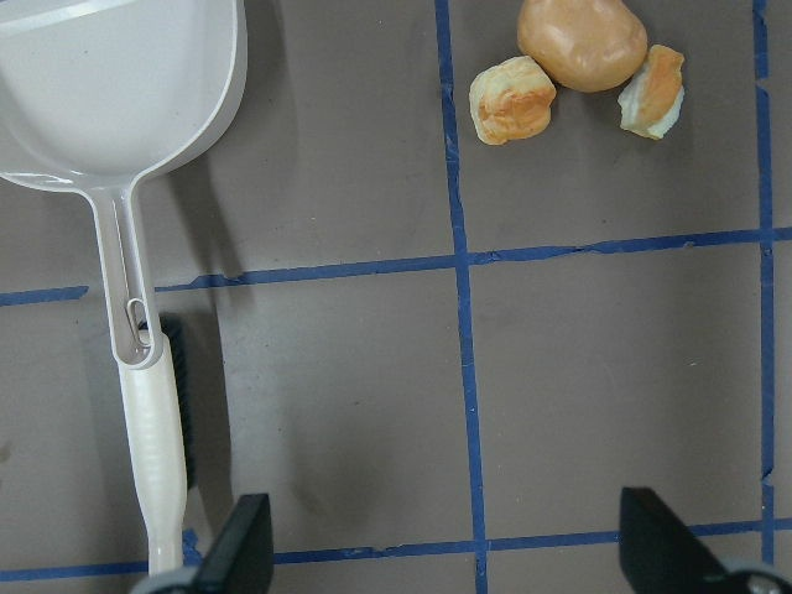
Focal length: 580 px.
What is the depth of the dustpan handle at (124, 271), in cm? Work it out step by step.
Real span ≈ 12.5 cm
Edge pixels: (109, 189), (142, 368)
Apparent span = sqrt((142 - 109)^2 + (368 - 189)^2) = 182 px
Depth = focal length * real span / apparent span = 580 * 12.5 / 182 = 39.8 cm
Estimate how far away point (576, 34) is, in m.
0.384
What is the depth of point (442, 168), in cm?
44.7
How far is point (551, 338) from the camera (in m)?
0.459
